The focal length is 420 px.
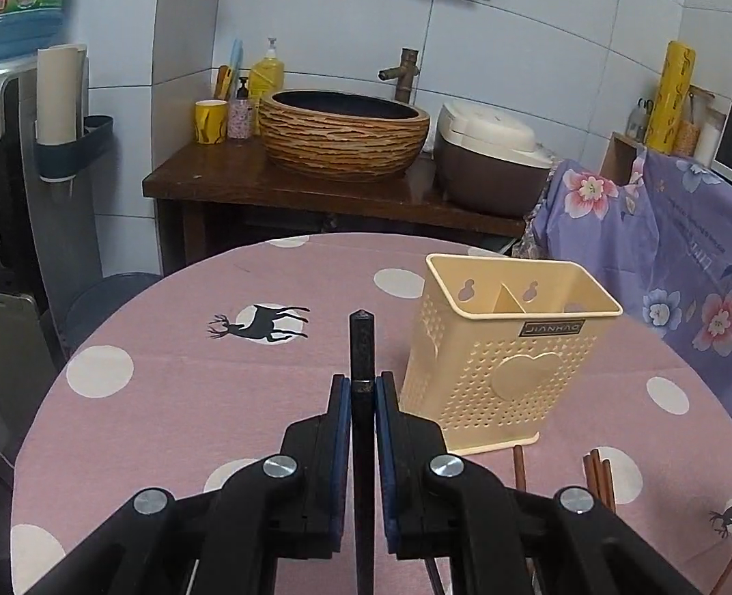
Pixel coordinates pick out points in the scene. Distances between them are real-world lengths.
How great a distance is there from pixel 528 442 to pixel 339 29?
109.2 cm

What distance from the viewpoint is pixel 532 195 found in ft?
2.580

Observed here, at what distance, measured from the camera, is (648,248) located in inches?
34.71

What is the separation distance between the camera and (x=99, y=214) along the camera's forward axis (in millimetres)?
825

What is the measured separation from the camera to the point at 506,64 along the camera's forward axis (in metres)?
1.046

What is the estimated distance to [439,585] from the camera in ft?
0.767

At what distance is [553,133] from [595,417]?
1078 millimetres

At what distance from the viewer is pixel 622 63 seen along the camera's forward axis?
3.346 feet

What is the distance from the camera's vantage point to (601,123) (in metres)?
1.145

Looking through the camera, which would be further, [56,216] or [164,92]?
[164,92]

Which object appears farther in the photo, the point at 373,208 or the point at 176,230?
the point at 176,230

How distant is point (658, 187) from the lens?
94.7cm

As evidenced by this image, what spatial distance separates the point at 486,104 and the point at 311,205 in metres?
0.695

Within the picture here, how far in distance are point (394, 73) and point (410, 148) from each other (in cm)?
27.9

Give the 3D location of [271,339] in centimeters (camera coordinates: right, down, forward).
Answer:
(-9.7, 4.4, 42.2)

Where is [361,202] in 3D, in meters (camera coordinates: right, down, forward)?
(-0.008, -0.180, 0.781)

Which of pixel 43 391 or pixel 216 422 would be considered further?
pixel 43 391
